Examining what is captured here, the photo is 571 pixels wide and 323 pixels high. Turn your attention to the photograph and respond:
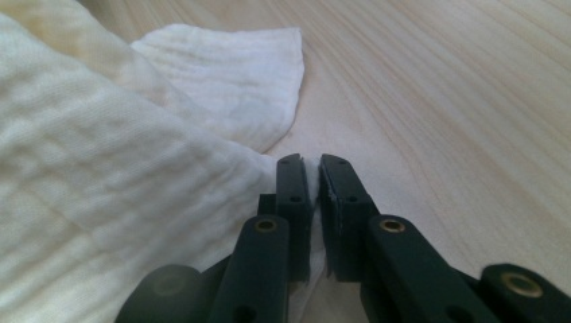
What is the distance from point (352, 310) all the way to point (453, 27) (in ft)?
0.449

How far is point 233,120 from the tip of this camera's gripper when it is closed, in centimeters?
3.7

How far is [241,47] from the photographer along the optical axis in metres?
0.152

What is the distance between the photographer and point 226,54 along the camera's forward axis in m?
0.151

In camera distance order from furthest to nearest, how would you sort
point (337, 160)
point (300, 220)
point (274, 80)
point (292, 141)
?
point (274, 80) > point (292, 141) > point (337, 160) > point (300, 220)

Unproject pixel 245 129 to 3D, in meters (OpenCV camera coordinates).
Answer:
(-0.015, -0.012, 0.112)

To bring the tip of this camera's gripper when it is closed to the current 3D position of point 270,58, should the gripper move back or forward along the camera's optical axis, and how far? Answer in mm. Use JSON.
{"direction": "forward", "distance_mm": 33}

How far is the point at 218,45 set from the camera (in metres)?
0.155

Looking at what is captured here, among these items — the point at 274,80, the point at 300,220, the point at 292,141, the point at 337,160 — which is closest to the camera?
the point at 300,220

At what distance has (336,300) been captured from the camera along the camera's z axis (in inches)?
3.87

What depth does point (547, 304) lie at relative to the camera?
0.049 m

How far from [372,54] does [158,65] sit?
4.31 inches

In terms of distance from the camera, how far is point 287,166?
0.306 ft

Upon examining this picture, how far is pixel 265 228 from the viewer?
70 millimetres

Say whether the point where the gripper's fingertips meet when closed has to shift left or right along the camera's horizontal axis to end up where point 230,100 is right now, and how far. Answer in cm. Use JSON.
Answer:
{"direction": "left", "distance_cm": 3.3}

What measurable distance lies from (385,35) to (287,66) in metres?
0.052

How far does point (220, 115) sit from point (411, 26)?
4.16 inches

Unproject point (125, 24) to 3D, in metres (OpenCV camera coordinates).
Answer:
(-0.104, -0.089, 0.190)

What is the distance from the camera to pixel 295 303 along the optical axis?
0.293ft

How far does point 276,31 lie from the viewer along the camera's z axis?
15.7 cm

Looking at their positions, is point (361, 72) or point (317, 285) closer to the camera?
point (317, 285)

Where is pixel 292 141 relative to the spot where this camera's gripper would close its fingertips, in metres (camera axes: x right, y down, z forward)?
(-0.006, -0.014, 0.008)

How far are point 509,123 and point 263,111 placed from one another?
0.099 meters

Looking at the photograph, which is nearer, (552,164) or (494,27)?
(552,164)

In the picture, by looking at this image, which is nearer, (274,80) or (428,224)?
(428,224)

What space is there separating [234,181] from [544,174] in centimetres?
11.1

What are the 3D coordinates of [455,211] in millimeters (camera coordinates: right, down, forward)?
(61, 18, 105)
